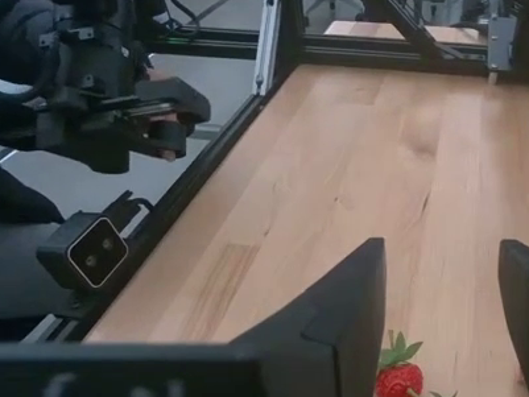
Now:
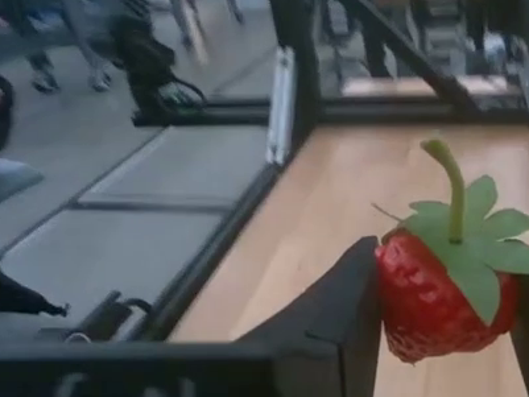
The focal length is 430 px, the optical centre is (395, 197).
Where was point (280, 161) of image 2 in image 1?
[263, 94]
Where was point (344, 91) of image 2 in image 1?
[327, 32]
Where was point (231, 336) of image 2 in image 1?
[218, 233]
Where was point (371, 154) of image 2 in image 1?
[345, 94]
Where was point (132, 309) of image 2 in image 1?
[140, 206]
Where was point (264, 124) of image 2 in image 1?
[250, 58]
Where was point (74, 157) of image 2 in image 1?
hidden
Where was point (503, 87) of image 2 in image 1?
[474, 36]
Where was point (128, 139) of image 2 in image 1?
hidden
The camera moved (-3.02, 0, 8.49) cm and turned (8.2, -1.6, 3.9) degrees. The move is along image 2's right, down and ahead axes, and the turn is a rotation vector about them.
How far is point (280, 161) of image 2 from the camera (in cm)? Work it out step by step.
Match in image 1: (263, 94)
Lens distortion: small
With the camera's turn undone = (263, 94) rotated by (-8.2, 1.6, -3.9) degrees = (274, 166)
Shift in x = 274 - 280 = -6 px, too small to triangulate
Depth by eye: about 53.2 cm
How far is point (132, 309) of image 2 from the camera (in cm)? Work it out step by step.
Match in image 1: (140, 206)
Lens distortion: small
With the camera's turn undone = (140, 206) rotated by (-8.2, 1.6, -3.9) degrees = (155, 285)
Shift in y = 285 - 309 = -24 px
Pixels from centre = 285 - 197 = 88 px
Depth = (focal length * move down - pixels from centre * move ahead) / shift = (430 * 0 - 88 * 8.49) / (-24) = (0 - 747.12) / (-24) = -747.12 / (-24) = 31.1 cm
